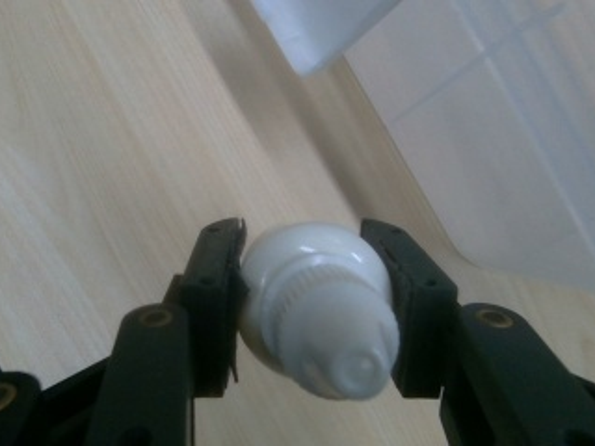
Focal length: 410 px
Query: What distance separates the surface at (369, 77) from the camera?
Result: approximately 0.189 m
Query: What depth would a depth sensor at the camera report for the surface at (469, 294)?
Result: approximately 0.207 m
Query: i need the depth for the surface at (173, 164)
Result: approximately 0.188 m
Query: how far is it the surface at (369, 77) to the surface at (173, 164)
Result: approximately 0.099 m
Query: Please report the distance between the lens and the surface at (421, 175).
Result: approximately 0.195 m
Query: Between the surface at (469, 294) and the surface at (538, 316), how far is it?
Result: approximately 0.038 m
